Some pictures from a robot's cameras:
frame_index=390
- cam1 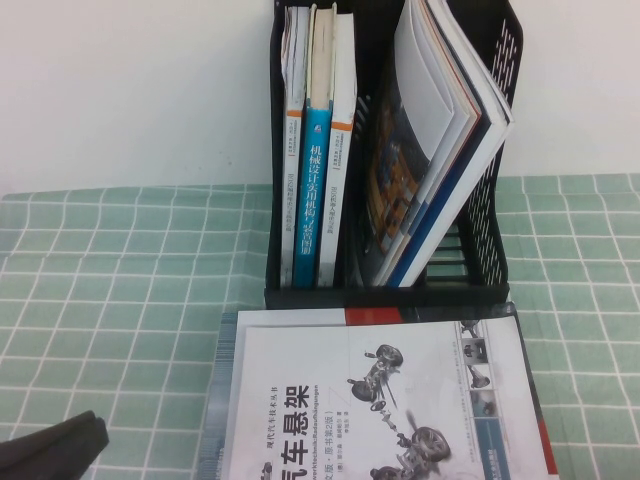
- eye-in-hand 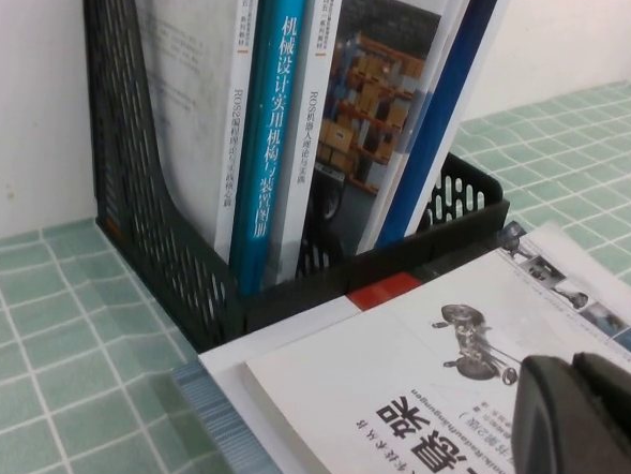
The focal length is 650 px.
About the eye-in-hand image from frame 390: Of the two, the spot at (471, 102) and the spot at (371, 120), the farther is the spot at (471, 102).
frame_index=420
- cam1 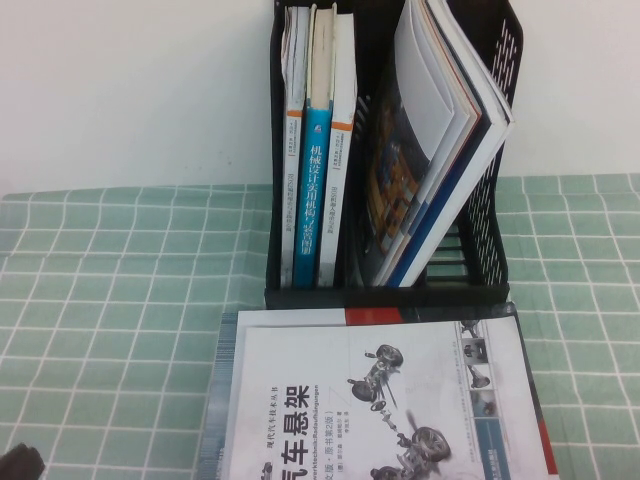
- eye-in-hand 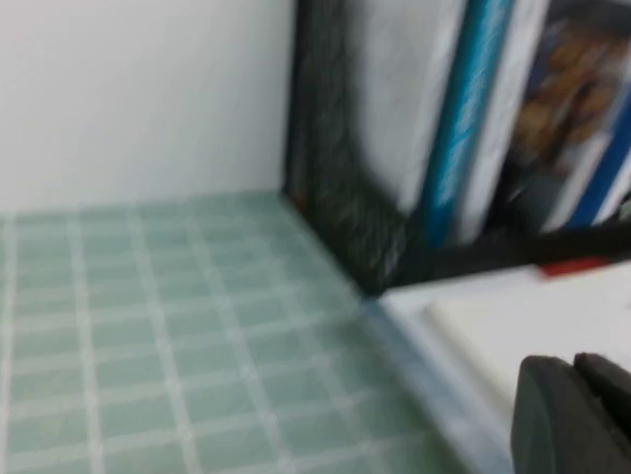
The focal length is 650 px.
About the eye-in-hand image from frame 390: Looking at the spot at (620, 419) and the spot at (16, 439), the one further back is the spot at (16, 439).
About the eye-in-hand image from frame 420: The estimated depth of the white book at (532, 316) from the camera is 14.8 in.
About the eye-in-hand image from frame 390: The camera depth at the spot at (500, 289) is 17.6 in.
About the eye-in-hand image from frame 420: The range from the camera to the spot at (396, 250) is 17.7 in.
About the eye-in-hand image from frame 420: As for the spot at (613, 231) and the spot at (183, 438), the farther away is the spot at (613, 231).
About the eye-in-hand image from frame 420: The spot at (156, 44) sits 21.1 in from the camera.
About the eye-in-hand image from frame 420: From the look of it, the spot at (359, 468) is 14.4 in from the camera.
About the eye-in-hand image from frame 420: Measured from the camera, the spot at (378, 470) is 14.4 in away.
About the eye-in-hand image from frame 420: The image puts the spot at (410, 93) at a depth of 17.1 in.
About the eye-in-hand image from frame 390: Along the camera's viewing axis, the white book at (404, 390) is 14.4 in out.
